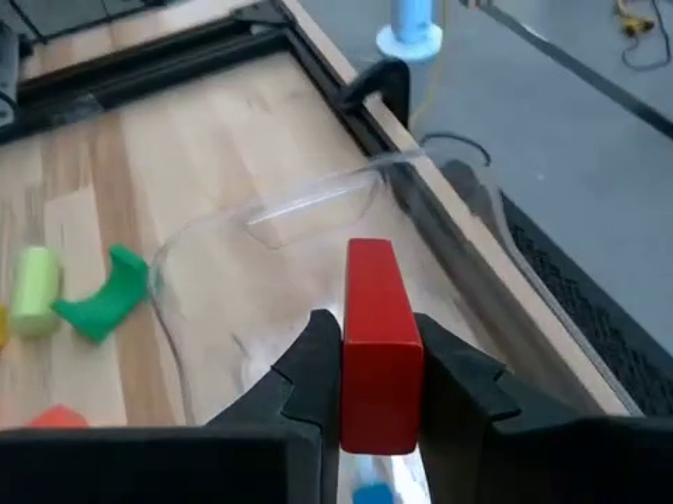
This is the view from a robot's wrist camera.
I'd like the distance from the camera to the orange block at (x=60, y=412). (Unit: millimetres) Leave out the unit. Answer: 255
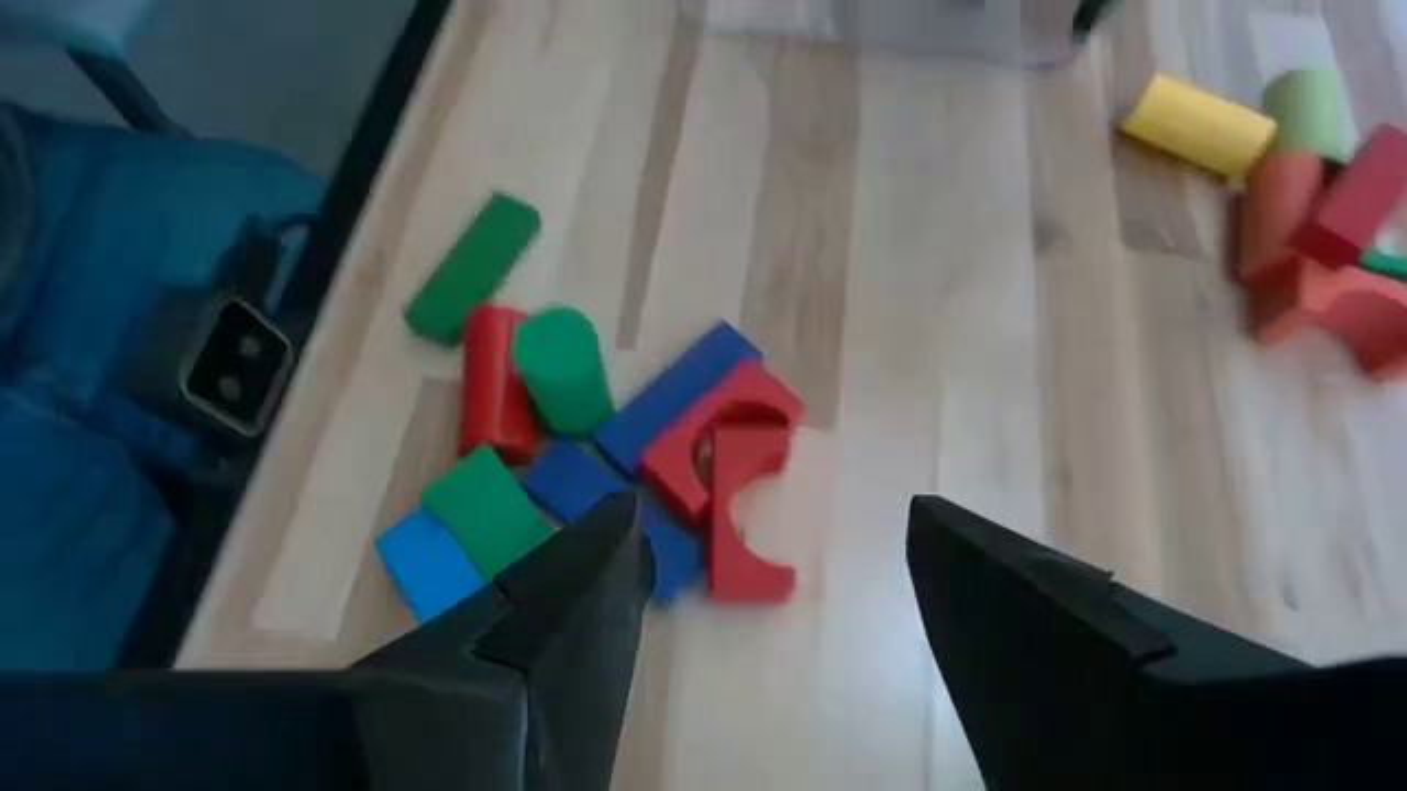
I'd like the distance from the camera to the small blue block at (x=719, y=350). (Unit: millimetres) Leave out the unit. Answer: 298
